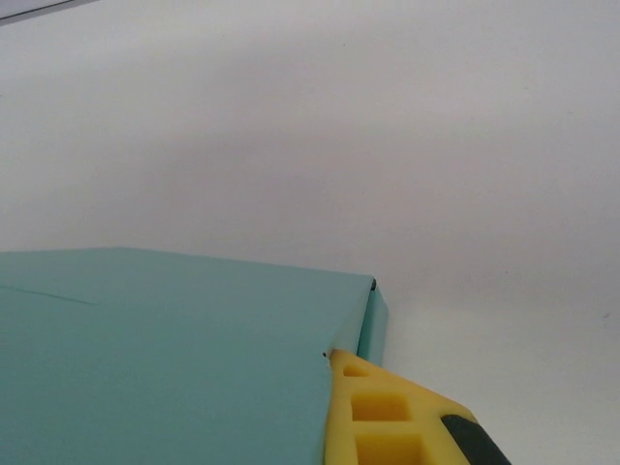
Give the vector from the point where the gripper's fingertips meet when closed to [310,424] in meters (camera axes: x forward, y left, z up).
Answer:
(-0.031, 0.001, 0.004)

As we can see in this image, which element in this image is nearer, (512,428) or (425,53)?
(512,428)

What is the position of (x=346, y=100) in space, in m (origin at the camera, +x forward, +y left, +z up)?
(0.253, -0.023, 0.088)

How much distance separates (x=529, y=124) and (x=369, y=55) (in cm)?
11.4

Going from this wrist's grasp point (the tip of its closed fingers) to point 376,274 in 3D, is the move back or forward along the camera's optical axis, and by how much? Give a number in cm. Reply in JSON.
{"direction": "forward", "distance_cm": 11.5}

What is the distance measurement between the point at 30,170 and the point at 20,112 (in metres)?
0.065

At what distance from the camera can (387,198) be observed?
223mm

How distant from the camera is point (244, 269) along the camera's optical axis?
0.735ft

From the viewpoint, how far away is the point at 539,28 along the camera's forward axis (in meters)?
0.243

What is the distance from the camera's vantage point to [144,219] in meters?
0.252

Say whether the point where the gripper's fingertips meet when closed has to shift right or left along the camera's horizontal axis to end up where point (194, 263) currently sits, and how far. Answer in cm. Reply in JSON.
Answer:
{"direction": "left", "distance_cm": 7.3}

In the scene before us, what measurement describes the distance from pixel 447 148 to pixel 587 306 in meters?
0.111

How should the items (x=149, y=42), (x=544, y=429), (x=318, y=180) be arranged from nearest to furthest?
1. (x=544, y=429)
2. (x=318, y=180)
3. (x=149, y=42)

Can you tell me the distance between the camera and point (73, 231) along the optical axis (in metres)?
0.260

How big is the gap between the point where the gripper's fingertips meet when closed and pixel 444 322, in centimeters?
12.0

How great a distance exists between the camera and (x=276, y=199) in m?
0.237

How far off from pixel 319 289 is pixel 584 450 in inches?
5.46

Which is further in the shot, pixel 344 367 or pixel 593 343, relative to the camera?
pixel 593 343

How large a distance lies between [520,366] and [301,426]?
159 millimetres

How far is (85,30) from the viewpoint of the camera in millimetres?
336

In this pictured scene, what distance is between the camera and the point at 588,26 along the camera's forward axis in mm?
236

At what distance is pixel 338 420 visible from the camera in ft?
0.208

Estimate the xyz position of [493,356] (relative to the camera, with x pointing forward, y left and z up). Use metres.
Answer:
(0.183, -0.088, -0.061)

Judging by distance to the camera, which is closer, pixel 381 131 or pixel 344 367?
pixel 344 367

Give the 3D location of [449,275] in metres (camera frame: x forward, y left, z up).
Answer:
(0.201, -0.073, -0.023)

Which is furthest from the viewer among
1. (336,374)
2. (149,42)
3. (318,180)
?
(149,42)

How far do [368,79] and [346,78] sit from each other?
0.051 feet
